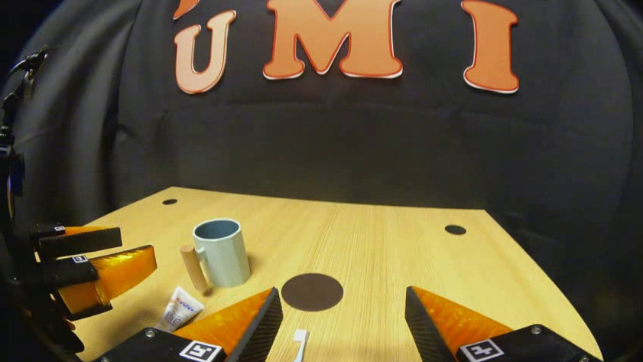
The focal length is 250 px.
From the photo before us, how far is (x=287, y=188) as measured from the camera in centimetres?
71.9

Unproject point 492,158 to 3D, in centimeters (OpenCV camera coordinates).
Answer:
(44.2, -7.1, 52.2)

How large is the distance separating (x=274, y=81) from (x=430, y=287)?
25.62 inches

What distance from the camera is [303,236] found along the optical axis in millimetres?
503

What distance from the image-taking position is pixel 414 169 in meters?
0.598

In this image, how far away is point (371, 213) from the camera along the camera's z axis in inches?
23.86

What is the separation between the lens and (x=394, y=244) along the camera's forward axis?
453 millimetres

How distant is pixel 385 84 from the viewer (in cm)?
54.3

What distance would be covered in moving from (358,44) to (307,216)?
511 millimetres

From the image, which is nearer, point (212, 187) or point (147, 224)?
point (147, 224)

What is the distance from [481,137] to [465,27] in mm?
340

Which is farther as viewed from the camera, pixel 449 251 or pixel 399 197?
pixel 399 197

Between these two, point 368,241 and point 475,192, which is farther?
point 475,192

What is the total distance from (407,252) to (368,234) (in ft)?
0.344

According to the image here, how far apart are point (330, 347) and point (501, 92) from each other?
687 millimetres

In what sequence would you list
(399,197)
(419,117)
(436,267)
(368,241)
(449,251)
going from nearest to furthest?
(436,267)
(449,251)
(368,241)
(419,117)
(399,197)

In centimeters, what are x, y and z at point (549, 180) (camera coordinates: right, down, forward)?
(64.7, -0.8, 47.3)

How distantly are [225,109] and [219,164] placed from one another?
7.88 inches

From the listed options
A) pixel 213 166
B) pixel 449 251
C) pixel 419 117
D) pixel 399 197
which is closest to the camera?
pixel 449 251

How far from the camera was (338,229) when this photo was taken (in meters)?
0.530

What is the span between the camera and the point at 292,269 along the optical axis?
0.385m

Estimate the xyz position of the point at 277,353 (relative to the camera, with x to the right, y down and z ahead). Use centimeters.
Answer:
(-5.5, 21.8, 20.7)

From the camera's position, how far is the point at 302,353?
20.7 cm
